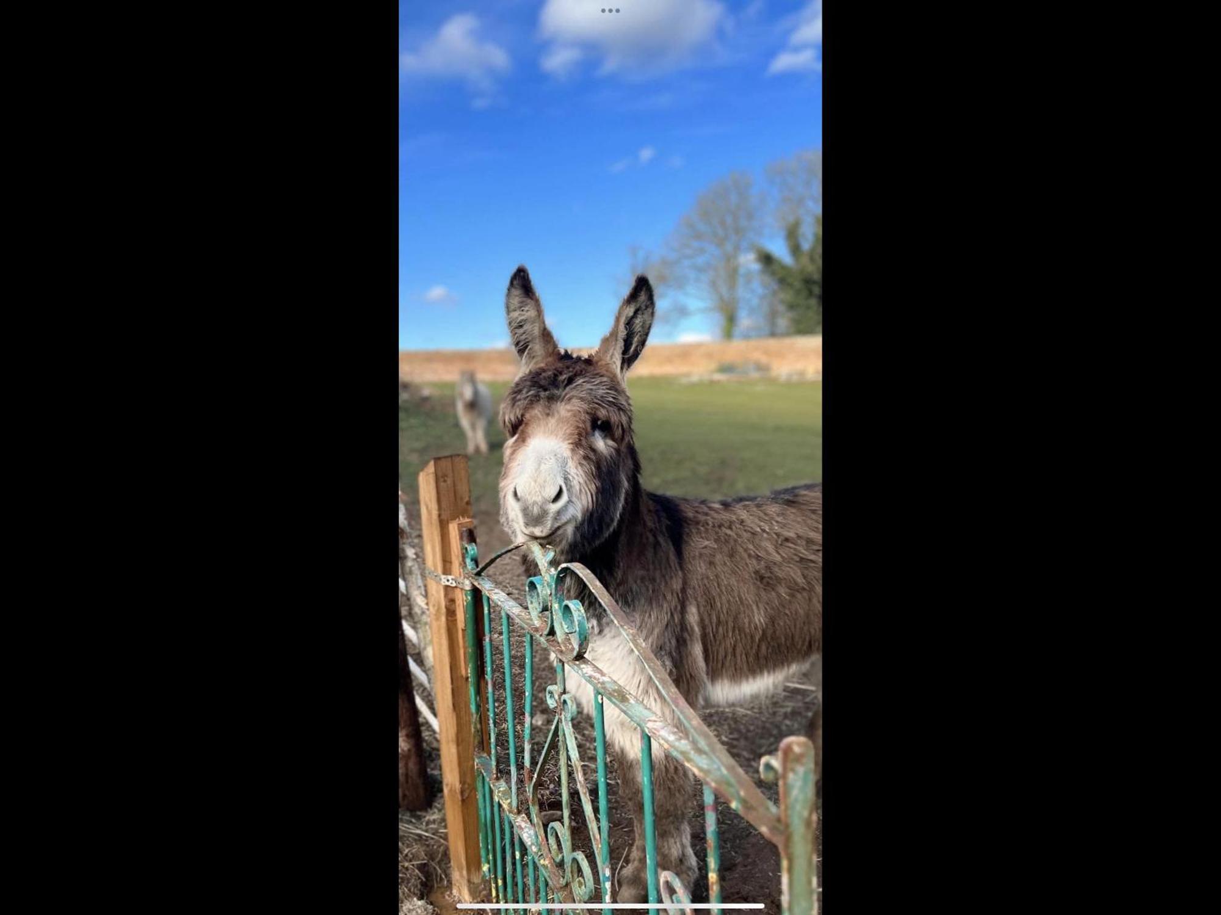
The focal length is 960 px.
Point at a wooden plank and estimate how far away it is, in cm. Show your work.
Position in the image: (452, 668)
Opposite edges: (437, 459), (466, 898)
Size in the image = √((466 - 437)² + (898 - 459)²) = 440 px
Physical size ≈ 101.8 cm
Depth = focal length × physical size / size in the image = 960 × 101.8 / 440 = 222.1 cm
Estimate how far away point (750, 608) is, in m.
2.532
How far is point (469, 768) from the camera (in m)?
2.265
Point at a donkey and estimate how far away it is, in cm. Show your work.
Position in the image: (651, 555)
Opposite edges: (524, 267), (695, 873)
Size in the image = √((695 - 524)² + (873 - 267)²) = 630 px
Physical size ≈ 146.9 cm
Depth = focal length × physical size / size in the image = 960 × 146.9 / 630 = 223.8 cm
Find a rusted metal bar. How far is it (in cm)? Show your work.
Position in the image: (654, 726)
Opposite edges: (471, 577), (781, 829)
Size in the image = √((781 - 471)² + (829 - 577)²) = 400 px
Physical size ≈ 50.3 cm
Depth = focal length × physical size / size in the image = 960 × 50.3 / 400 = 120.7 cm
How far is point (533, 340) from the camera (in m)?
1.977
